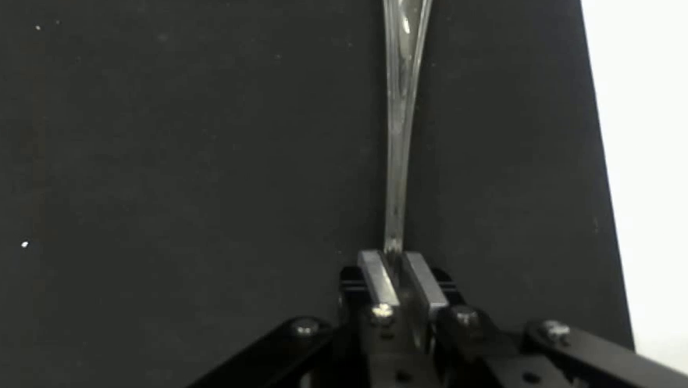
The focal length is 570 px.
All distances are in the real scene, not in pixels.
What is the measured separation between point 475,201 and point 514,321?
0.04m

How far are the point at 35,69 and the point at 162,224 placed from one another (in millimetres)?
64

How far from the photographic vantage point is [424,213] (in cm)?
17.7

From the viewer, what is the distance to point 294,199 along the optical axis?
181mm

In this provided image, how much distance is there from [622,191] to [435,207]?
5.2cm

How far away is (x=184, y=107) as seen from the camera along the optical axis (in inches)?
6.97

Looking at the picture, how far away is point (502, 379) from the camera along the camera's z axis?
9.8cm

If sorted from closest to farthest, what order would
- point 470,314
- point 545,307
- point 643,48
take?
point 470,314 < point 643,48 < point 545,307

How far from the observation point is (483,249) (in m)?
0.18

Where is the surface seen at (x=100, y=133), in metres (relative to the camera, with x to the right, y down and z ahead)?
(-0.080, -0.020, 0.183)

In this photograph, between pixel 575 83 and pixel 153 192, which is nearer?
pixel 575 83

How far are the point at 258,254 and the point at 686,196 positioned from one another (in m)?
0.13

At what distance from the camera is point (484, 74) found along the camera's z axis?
0.540 ft

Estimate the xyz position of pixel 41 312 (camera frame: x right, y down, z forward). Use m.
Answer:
(-0.114, 0.045, 0.205)

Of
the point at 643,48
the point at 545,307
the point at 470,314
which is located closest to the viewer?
the point at 470,314

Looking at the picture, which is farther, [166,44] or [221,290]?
[221,290]

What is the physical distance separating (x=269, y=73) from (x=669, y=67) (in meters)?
0.11

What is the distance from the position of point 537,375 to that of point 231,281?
0.12 m

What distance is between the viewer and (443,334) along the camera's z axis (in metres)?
0.12

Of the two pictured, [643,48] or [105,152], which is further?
[105,152]

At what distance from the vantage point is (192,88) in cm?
17.5

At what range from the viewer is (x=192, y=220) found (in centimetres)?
18.7

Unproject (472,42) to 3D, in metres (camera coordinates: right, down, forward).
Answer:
(0.035, -0.041, 0.163)
